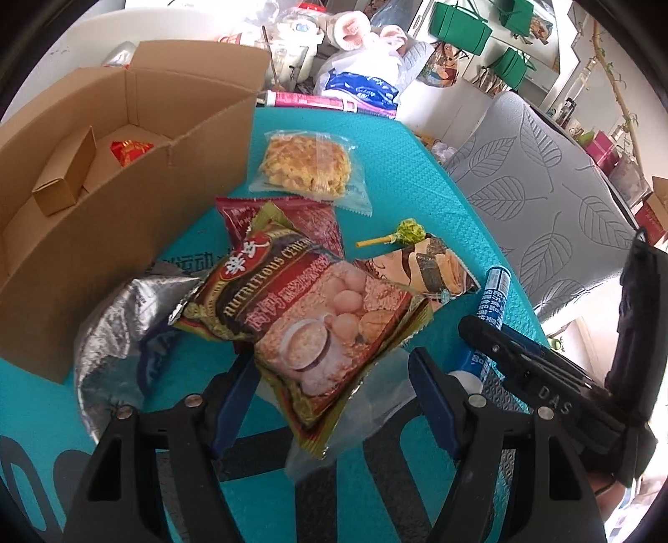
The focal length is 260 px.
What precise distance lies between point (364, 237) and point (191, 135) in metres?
0.154

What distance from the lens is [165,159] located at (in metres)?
0.102

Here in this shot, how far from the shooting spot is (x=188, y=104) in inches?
6.68

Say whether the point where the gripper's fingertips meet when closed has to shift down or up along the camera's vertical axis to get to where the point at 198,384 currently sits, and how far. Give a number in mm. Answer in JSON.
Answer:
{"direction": "down", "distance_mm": 23}

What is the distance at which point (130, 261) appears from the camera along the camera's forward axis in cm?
12.3

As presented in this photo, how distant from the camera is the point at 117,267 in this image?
11.2 cm

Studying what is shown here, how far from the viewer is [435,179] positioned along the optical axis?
304mm

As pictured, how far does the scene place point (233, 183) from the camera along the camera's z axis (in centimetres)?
19.5

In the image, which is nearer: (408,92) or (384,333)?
(384,333)

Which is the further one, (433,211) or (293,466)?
(433,211)

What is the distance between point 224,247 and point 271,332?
0.106 m

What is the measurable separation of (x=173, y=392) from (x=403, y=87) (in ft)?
1.866

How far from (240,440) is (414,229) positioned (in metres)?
0.198

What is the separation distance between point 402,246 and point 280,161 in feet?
0.433

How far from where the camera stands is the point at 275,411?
12.8 cm

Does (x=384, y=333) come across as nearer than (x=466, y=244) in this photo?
Yes

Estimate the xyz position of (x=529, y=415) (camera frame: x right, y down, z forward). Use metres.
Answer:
(0.070, 0.048, 0.062)

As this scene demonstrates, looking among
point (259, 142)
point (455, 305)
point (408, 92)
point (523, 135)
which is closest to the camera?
point (455, 305)

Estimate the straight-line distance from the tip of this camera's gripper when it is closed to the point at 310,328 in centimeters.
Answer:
4.2

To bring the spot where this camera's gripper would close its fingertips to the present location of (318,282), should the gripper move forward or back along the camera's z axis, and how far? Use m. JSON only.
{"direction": "back", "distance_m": 0.028}

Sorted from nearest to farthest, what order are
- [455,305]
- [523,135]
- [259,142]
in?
[455,305] → [259,142] → [523,135]

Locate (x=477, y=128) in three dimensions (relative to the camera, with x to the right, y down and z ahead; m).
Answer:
(0.317, -0.338, 0.421)

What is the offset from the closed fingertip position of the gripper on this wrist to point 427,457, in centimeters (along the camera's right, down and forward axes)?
(6.3, 8.1, 0.2)

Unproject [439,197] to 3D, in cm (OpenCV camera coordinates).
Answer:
(13.0, -10.4, 28.4)

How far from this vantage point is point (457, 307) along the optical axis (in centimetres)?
20.5

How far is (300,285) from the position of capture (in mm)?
102

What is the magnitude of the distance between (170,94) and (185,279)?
0.704 feet
